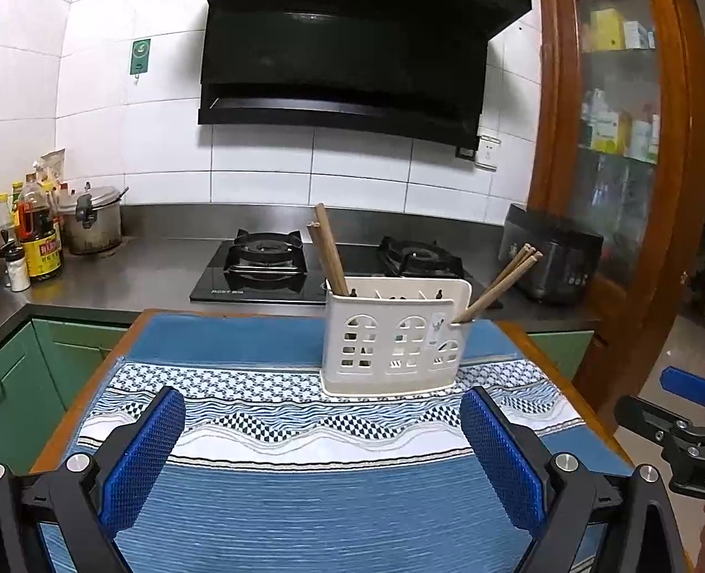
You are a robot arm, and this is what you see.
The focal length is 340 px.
Question: In this picture, how far from the camera is the blue striped cloth at pixel <320, 533>? In centimeters, please.
Answer: 24.8

Question: Which is the more distant of the surface at <202, 370> and the surface at <419, 155>?
Answer: surface at <419, 155>

Question: What's the z-distance of the surface at <519, 92> from the camera? In centimeters, please.
Answer: 103.6

Question: Which one is more distant from the lens: the surface at <252, 139> or the surface at <313, 424>?
Answer: surface at <252, 139>

Question: How much distance separates the camera from the surface at <398, 317>? In centimeters, please.
Answer: 39.3

Question: Camera distance of the surface at <278, 534>? In centimeters, please.
Answer: 24.0

